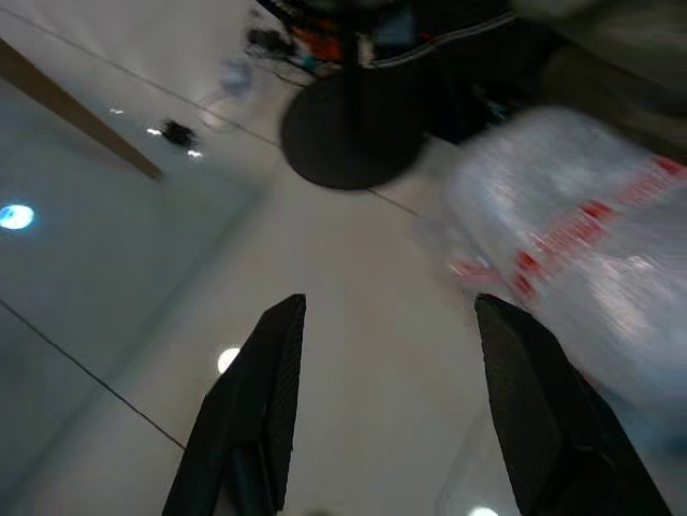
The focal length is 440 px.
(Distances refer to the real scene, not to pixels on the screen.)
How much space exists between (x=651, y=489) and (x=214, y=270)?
2.629ft

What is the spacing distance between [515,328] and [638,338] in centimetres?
48.5

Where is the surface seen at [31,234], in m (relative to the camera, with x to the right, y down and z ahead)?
(-0.618, -0.035, 0.849)

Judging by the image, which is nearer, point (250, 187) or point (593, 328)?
point (593, 328)

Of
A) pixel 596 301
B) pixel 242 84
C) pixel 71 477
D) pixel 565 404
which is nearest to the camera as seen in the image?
pixel 565 404

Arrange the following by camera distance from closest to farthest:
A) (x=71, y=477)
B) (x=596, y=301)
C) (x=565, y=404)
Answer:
(x=565, y=404), (x=596, y=301), (x=71, y=477)

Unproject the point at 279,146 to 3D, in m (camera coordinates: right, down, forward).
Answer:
(-0.142, -0.219, 0.907)

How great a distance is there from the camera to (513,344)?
8.6cm

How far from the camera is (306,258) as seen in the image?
2.665 ft

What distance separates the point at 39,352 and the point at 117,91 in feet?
1.889

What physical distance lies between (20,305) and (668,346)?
100.3 cm

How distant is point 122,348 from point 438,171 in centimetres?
67.3

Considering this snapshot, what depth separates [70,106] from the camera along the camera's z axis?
693 millimetres

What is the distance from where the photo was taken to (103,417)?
74.0cm

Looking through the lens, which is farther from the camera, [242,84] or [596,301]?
[242,84]

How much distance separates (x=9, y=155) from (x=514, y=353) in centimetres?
113.8

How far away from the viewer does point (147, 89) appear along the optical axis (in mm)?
983

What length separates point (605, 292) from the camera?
49.7 cm

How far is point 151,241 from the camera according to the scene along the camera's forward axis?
0.837 m

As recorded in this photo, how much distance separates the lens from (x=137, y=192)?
0.876 metres

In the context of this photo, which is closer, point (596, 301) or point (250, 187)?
point (596, 301)

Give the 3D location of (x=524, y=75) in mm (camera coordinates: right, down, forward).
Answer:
(323, -324, 806)

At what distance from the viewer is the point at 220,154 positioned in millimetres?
907
